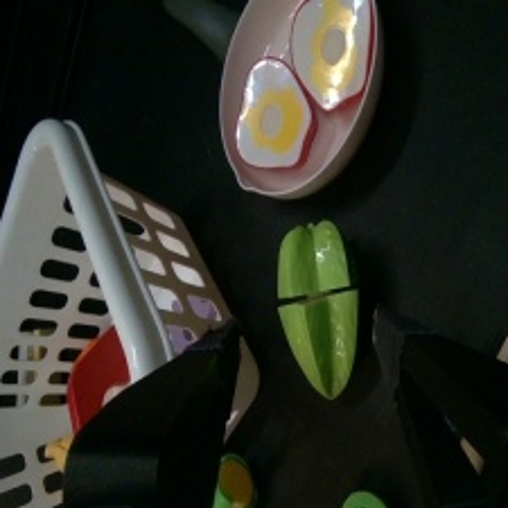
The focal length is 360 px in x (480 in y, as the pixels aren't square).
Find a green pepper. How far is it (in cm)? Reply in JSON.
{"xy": [319, 305], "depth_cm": 20.1}
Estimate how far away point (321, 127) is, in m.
0.233
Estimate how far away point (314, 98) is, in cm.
22.8
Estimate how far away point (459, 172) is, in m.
0.200
